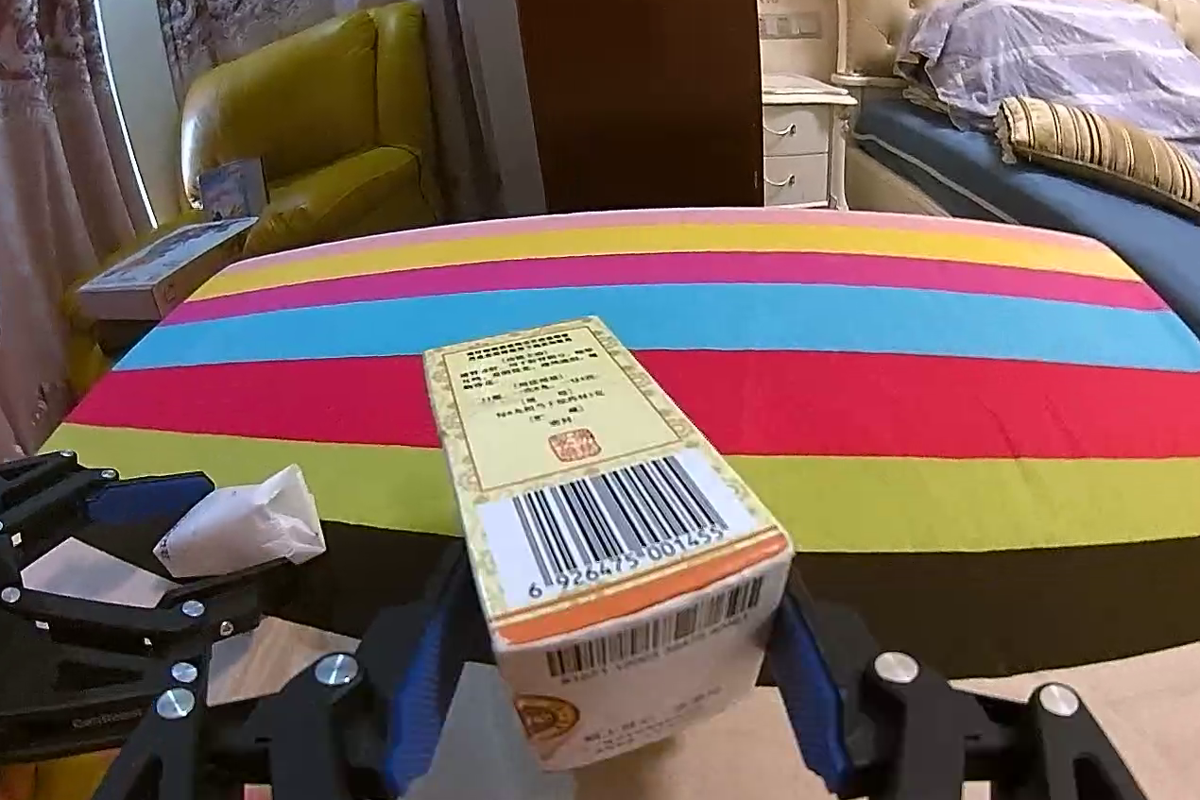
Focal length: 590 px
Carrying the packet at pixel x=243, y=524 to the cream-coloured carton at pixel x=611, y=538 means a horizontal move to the right in the frame.
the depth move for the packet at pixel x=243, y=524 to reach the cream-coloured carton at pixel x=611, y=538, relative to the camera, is closer
